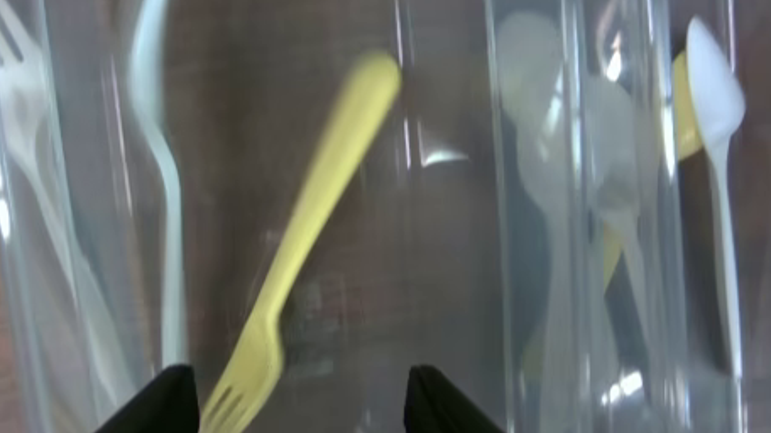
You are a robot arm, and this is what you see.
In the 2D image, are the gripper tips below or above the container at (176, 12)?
The gripper tips appear below the container at (176, 12) in the 2D image.
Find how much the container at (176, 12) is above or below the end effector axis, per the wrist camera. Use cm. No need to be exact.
Jog 4 centimeters up.
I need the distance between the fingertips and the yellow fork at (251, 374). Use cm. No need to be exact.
About 14 centimeters from the yellow fork at (251, 374).
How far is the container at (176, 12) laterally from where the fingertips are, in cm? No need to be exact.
About 5 centimeters left.
